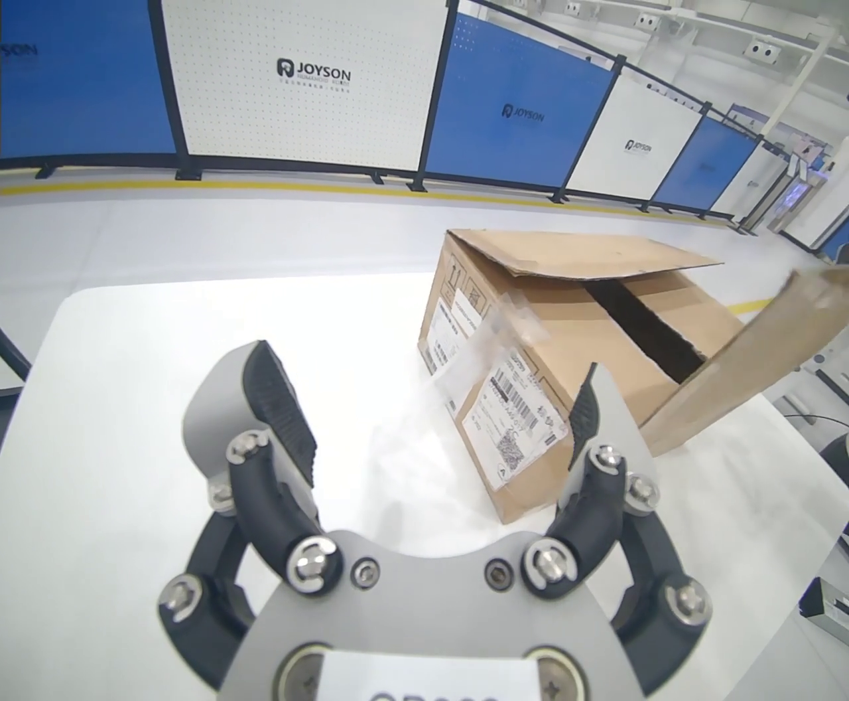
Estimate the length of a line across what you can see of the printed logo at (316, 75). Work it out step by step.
Physical size ≈ 40.3 cm
Opposite edges: (277, 69), (349, 81)
Size in the image = sqrt((349 - 277)^2 + (81 - 69)^2) = 73 px
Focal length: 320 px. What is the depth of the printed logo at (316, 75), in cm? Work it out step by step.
Distance = focal length * physical size / size in the image = 320 * 40.3 / 73 = 176.7 cm
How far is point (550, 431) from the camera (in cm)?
21.8
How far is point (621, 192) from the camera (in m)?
3.356
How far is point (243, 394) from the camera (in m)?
0.081
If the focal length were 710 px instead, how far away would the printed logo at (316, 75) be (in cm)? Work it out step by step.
Distance = focal length * physical size / size in the image = 710 * 40.3 / 73 = 392.0 cm
